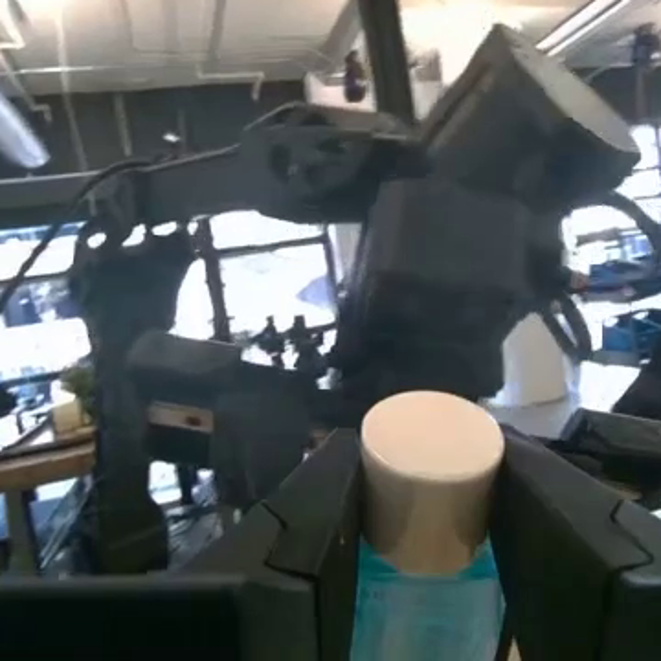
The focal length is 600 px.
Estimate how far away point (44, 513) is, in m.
1.873
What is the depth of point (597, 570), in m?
0.062
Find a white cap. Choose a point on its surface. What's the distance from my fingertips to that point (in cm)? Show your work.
Where the fingertips would meet: pixel (426, 440), depth ≈ 11.0 cm
White cap: pixel (434, 443), depth ≈ 9.2 cm
Forward = object depth - fingertip depth = 9.2 - 11.0 = -1.8 cm
Right of the fingertips ≈ 0.0 cm
Down from the fingertips ≈ -0.3 cm
Total distance = √(forward² + right² + down²) = √((-1.8)² + 0.0² + (-0.3)²) = 1.8 cm
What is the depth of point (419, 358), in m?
0.202
